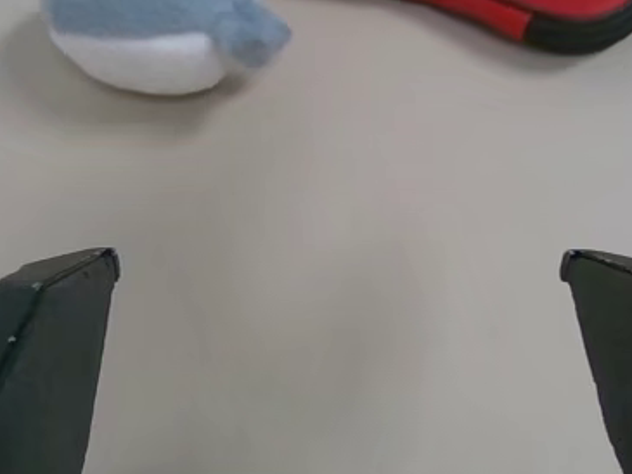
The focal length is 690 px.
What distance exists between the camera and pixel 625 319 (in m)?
0.090

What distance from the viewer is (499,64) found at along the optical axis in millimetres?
270

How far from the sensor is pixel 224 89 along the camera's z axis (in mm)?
254

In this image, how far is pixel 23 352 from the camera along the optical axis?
67 millimetres

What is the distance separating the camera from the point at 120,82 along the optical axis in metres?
0.230

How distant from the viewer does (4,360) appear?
0.211 ft

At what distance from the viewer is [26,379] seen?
6.7 cm

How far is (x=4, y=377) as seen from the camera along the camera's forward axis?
2.49 inches
